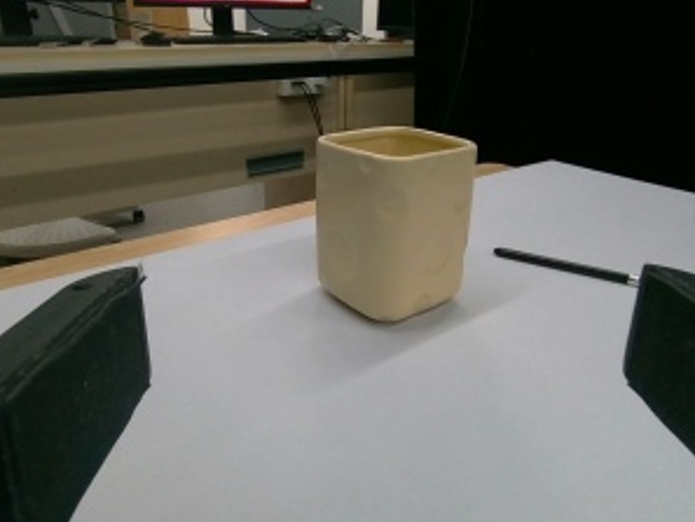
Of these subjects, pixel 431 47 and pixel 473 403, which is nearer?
pixel 473 403

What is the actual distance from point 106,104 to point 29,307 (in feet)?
3.71

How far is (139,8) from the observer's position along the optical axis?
1680mm

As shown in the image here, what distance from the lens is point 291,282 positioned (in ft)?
1.25

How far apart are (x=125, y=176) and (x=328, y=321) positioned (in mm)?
1269

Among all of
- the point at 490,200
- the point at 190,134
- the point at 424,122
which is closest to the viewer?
the point at 490,200

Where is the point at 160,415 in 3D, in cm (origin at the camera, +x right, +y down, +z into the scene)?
(-9.3, 7.6, 24.8)

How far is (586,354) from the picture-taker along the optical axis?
0.30m

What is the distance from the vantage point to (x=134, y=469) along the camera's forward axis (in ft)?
0.71

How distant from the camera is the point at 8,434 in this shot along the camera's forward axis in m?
0.06

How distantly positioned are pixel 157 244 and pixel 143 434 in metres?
0.28

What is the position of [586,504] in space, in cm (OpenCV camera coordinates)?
(9.6, 9.8, 20.8)

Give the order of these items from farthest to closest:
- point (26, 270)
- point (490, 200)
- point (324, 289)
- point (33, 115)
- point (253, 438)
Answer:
point (33, 115), point (490, 200), point (26, 270), point (324, 289), point (253, 438)

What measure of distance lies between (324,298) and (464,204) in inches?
4.55

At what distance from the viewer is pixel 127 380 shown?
8.4 cm

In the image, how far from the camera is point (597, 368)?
0.29 meters

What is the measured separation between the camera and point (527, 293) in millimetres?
371

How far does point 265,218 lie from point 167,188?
1.05 m

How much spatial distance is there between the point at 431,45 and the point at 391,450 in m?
1.45

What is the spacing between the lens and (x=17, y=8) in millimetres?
1494

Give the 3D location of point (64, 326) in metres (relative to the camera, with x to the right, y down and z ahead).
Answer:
(-0.039, 0.009, 0.069)

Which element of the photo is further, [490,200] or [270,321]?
[490,200]

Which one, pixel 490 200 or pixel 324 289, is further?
pixel 490 200
